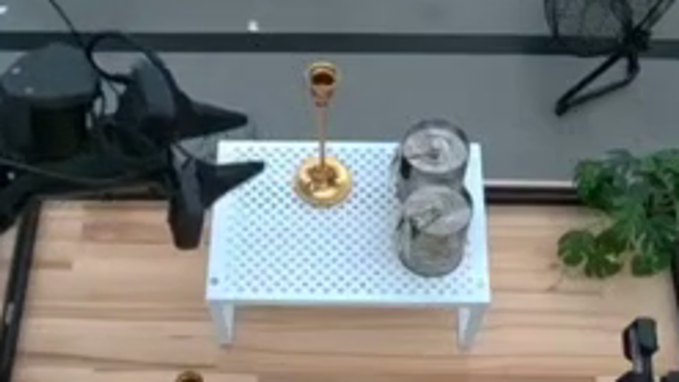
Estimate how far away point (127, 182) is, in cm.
76.8
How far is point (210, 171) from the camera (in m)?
0.770
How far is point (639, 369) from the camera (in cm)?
88.4
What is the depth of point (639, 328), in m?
0.868
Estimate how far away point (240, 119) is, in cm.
82.9
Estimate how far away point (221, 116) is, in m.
0.820
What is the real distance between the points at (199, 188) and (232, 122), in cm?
11.3
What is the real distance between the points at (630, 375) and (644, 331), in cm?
4.7
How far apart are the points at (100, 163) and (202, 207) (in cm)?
9.6
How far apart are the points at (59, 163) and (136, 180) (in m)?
0.067
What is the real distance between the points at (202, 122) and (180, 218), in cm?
13.2
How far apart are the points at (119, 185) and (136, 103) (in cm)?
7.9
